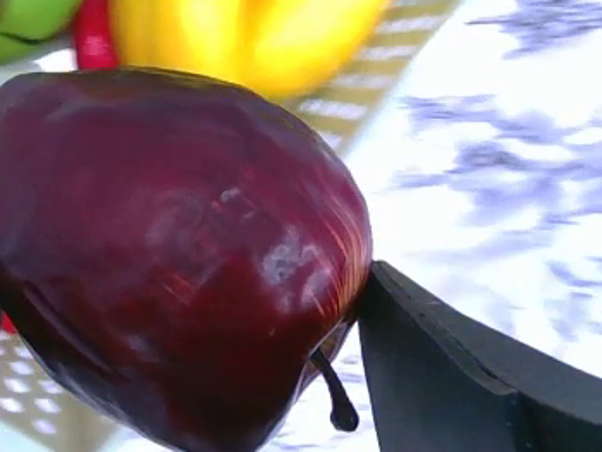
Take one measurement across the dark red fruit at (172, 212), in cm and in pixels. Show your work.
Actual size ≈ 6.7 cm
Endpoints: (154, 440), (184, 74)
Size in pixels = sqrt((184 - 154)^2 + (440 - 74)^2) = 367 px
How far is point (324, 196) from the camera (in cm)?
11.7
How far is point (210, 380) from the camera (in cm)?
10.8
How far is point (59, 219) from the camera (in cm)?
11.5
